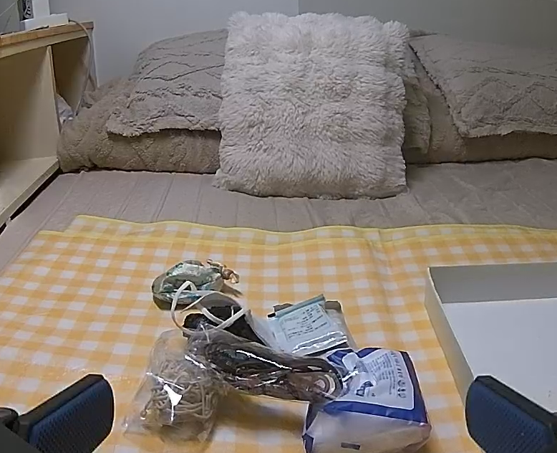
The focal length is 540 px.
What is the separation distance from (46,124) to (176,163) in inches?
12.26

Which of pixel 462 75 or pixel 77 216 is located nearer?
pixel 77 216

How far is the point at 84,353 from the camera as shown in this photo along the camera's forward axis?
0.519m

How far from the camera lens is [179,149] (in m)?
1.078

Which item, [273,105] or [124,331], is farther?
[273,105]

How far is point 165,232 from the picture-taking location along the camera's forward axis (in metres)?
0.811

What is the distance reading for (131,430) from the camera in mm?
420

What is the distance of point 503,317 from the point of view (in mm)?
590

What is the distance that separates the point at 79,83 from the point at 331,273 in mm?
977

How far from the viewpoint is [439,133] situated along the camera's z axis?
44.73 inches

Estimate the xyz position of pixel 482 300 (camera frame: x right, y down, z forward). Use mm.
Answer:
(252, 90, 623)

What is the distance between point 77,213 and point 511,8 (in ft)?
4.264

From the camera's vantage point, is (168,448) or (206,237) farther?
(206,237)

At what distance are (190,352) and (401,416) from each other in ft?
0.620

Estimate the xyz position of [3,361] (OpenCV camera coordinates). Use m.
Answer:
(-0.282, 0.134, 0.483)

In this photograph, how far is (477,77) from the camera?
1157mm

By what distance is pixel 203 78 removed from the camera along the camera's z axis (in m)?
1.088
